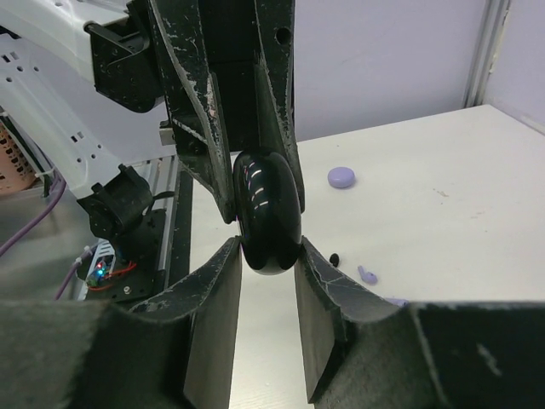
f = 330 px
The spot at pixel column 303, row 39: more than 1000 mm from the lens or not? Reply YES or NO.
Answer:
NO
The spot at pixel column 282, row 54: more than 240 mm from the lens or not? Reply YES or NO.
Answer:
NO
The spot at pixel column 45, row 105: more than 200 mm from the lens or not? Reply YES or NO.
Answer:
YES
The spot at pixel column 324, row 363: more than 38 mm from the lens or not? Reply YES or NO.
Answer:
YES
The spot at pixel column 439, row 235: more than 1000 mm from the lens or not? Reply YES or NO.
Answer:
NO
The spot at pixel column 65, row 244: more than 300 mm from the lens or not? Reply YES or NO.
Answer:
YES
